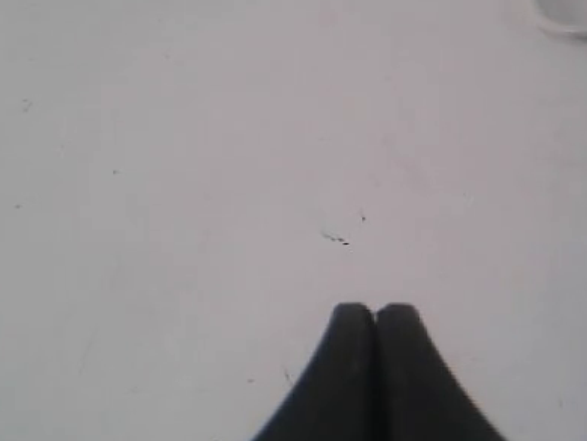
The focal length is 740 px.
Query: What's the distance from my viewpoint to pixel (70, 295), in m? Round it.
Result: approximately 0.35 metres
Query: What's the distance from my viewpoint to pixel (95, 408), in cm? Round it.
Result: approximately 30 centimetres
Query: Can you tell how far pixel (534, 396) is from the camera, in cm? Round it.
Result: approximately 25 centimetres
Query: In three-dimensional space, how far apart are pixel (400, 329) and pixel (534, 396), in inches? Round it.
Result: approximately 7 inches
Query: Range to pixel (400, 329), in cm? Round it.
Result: approximately 11 centimetres
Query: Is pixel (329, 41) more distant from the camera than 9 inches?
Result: yes
